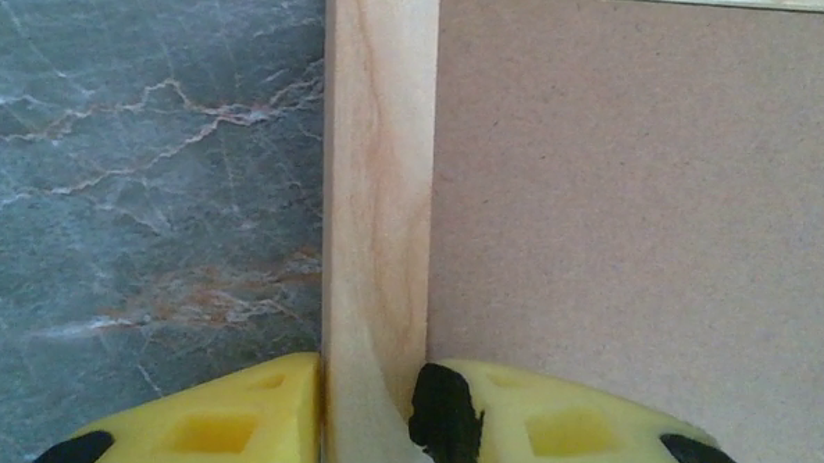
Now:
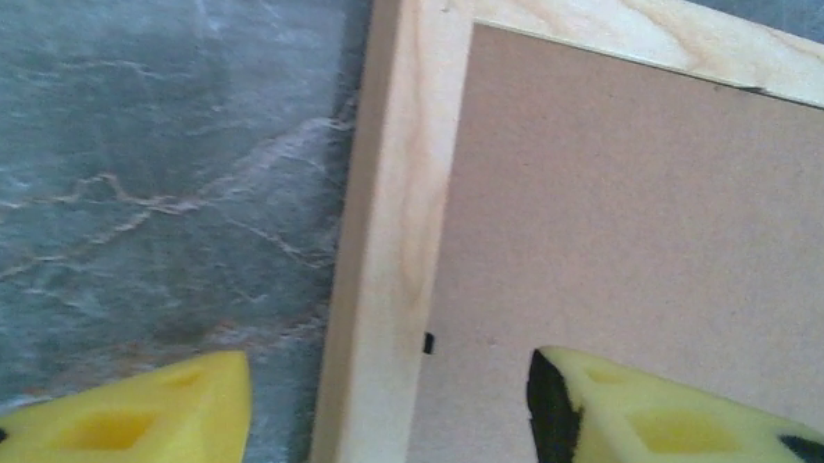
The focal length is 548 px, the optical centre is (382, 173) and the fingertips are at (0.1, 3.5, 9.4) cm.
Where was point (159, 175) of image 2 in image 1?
[226, 81]
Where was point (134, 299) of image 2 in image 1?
[206, 219]
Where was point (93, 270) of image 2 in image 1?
[163, 186]
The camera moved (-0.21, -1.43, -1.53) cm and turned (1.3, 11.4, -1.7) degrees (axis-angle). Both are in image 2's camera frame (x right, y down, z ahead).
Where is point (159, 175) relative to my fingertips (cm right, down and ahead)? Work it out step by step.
Same point in image 1: (226, 81)
Lens distortion: small
Without the rotation = (226, 81) rotated by (-1.3, -11.4, 1.7) degrees = (103, 80)
Disparity in y = 80 - 175 = -95 px
Pixels from centre = 80 - 173 = -93 px
Depth = (focal length * move down - pixels from centre * move ahead) / disparity = (548 * (-1.43) - (-93) * (-1.53)) / (-95) = (-783.64 - 142.29) / (-95) = -925.93 / (-95) = 9.7 cm
Right of the camera = (x - centre x) * depth / focal length = (159 - 382) * 9.7 / 548 = -3.9 cm
Down from the camera = (y - centre y) * depth / focal length = (175 - 173) * 9.7 / 548 = 0.0 cm
Offset = (right, down, depth) - fingertips = (-3.9, 0.0, 9.7) - (0.1, 3.5, 9.4) = (-4.0, -3.5, 0.3) cm
Would closing now pinch that exact spot? no
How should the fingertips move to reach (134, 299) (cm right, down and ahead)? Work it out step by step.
Same point in image 1: (206, 219)
Lens distortion: small
Without the rotation = (206, 219) rotated by (-1.3, -11.4, 1.7) degrees = (73, 229)
Disparity in y = 229 - 299 = -70 px
Pixels from centre = 229 - 173 = 56 px
Depth = (focal length * move down - pixels from centre * move ahead) / disparity = (548 * (-1.43) - 56 * (-1.53)) / (-70) = (-783.64 - (-85.68)) / (-70) = -697.96 / (-70) = 10.0 cm
Right of the camera = (x - centre x) * depth / focal length = (134 - 382) * 10.0 / 548 = -4.5 cm
Down from the camera = (y - centre y) * depth / focal length = (299 - 173) * 10.0 / 548 = 2.3 cm
Offset = (right, down, depth) - fingertips = (-4.5, 2.3, 10.0) - (0.1, 3.5, 9.4) = (-4.6, -1.2, 0.6) cm
Would closing now pinch that exact spot? maybe
